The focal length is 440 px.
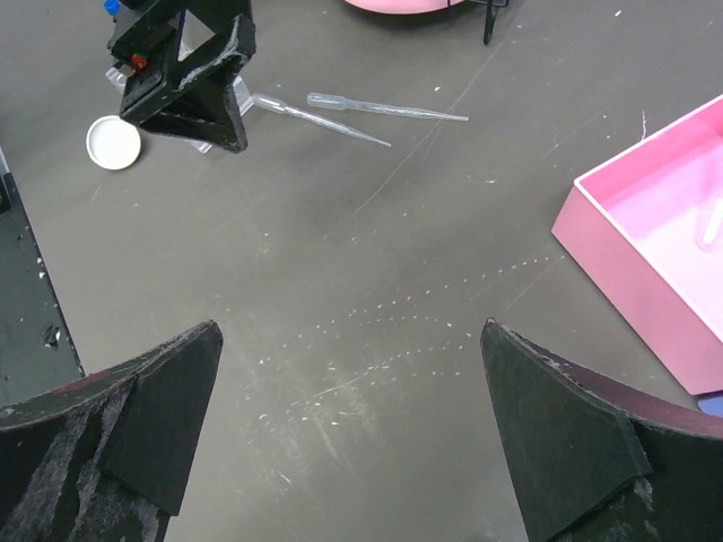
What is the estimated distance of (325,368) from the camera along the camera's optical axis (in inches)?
13.34

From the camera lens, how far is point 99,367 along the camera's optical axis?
0.369 meters

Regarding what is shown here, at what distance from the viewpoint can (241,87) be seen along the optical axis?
424mm

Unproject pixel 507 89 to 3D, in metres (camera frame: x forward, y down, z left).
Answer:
(0.404, -0.170, -0.135)

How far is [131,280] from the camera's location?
15.55 inches

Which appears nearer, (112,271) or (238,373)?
(238,373)

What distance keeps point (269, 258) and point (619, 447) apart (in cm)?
33.4

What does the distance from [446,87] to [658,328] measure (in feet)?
0.896

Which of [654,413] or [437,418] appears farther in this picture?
[437,418]

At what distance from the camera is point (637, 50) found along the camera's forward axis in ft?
1.308

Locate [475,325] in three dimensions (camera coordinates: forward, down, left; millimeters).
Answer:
(332, 38, -85)

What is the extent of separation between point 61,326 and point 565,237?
1.406 feet

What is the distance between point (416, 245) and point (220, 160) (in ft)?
0.690

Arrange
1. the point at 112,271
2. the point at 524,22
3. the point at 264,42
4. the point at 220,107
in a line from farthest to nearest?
the point at 264,42 > the point at 524,22 > the point at 112,271 > the point at 220,107

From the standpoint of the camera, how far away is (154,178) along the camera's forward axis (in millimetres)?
432

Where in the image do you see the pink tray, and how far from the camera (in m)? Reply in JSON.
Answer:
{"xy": [667, 250], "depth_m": 0.327}

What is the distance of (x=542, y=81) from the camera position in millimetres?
402

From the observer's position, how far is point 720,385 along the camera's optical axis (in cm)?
25.6
